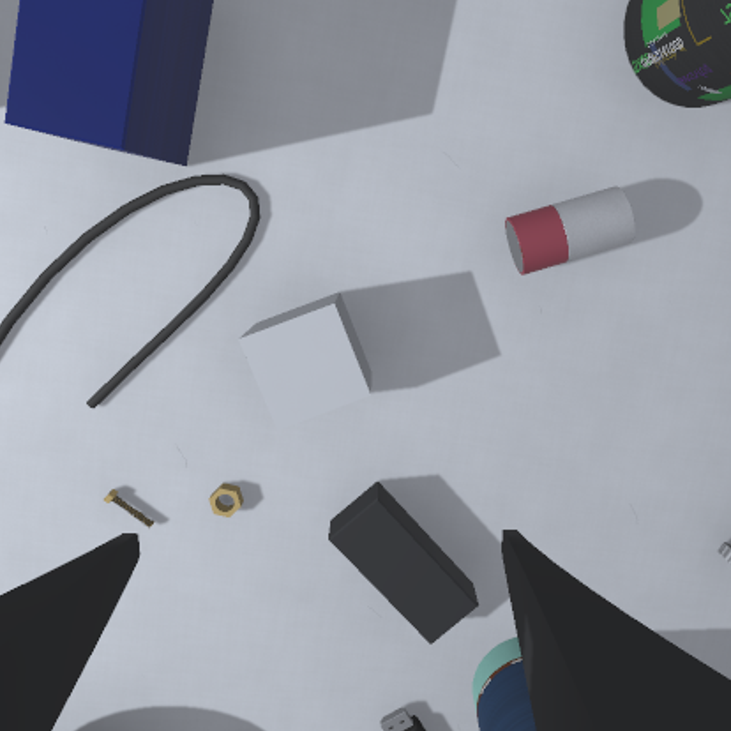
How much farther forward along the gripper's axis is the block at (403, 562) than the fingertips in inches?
5

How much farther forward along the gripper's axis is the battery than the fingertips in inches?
5

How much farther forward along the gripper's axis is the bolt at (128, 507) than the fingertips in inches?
5

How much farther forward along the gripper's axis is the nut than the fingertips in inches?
5

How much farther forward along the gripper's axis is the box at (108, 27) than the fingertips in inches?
3

